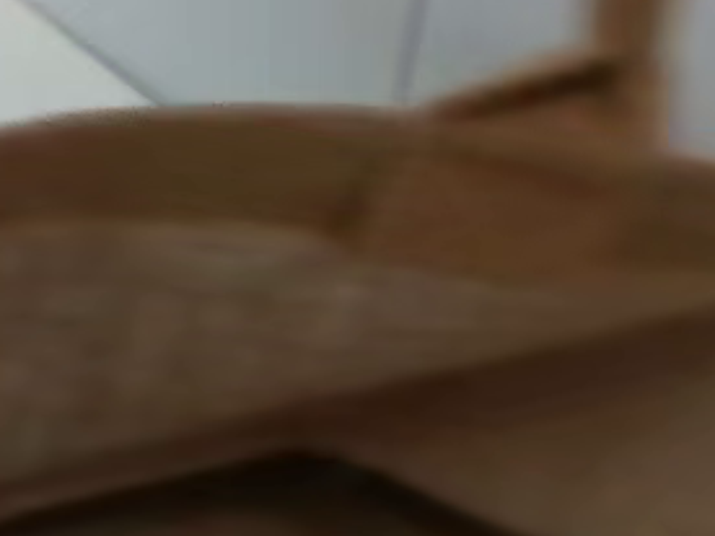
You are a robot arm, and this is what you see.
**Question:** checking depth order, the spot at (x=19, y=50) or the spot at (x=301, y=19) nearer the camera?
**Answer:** The spot at (x=301, y=19)

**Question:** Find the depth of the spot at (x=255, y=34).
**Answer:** ~523 mm

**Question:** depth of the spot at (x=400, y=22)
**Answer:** ~467 mm

